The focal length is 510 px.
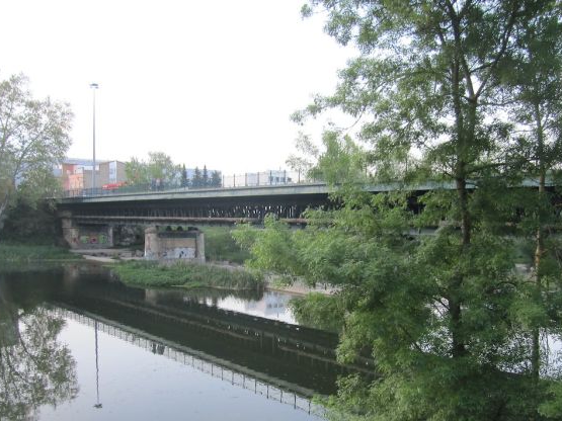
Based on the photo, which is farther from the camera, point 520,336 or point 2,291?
point 2,291

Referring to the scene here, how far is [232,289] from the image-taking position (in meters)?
39.5

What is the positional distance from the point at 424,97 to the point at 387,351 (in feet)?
15.0

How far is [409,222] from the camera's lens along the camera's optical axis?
1001 cm

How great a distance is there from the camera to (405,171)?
32.7 ft

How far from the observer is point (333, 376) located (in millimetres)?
18947

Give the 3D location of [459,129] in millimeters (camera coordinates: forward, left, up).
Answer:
(8768, -3092, 1413)

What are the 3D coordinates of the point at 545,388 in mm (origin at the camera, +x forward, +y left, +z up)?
(7983, -4205, -2827)

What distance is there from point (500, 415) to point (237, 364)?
13911 mm

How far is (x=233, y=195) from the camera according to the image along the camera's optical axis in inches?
1501

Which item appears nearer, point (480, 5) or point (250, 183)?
point (480, 5)

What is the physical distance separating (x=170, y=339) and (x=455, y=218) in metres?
18.8

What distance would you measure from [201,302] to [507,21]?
29.8 meters

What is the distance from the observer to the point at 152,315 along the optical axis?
3128 centimetres

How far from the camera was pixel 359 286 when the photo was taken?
26.3 feet

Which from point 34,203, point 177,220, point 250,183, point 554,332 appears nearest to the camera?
point 554,332

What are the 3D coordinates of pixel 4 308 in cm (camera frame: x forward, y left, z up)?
(3223, 1690, -599)

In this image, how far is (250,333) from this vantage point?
2624 cm

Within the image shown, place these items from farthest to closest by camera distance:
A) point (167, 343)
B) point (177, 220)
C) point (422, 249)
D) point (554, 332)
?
point (177, 220) > point (167, 343) > point (422, 249) > point (554, 332)

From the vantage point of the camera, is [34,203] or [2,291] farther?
[34,203]

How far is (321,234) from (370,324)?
6.87 ft

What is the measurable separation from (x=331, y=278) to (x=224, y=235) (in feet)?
180

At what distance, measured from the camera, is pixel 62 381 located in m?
18.8
